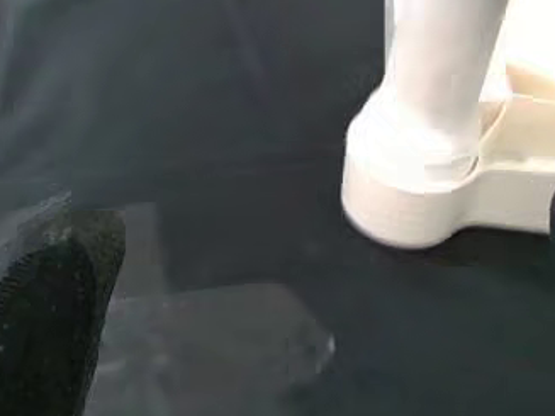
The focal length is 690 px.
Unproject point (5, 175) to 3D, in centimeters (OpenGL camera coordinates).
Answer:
(-12.7, 1.6, -32.9)

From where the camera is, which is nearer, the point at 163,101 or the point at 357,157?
the point at 357,157

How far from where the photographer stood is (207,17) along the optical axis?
0.438 m

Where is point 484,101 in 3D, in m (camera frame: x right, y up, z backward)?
(0.092, 0.047, -0.300)

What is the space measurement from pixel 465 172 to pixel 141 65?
20.7 cm

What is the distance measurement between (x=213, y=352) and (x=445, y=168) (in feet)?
0.375

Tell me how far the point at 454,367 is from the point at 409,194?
6.8 cm

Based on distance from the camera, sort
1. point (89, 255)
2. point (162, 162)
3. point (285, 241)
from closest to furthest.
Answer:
point (89, 255) → point (285, 241) → point (162, 162)

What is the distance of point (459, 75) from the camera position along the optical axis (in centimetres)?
25.6

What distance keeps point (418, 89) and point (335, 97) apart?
0.408 feet

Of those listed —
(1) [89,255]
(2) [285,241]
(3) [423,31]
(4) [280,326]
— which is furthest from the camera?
(2) [285,241]

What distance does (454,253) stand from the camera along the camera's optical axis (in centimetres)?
30.7

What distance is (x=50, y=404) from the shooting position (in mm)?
78

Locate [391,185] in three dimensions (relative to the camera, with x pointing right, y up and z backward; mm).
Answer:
(47, 9, -281)

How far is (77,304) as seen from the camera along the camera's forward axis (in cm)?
8.5

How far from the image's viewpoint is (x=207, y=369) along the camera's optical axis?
26.3cm

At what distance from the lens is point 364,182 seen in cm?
29.5

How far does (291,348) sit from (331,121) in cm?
14.3

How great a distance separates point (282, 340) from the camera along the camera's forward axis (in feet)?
0.895

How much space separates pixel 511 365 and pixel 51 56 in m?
0.296

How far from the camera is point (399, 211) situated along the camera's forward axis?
0.940 feet

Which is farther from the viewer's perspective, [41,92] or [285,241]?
[41,92]
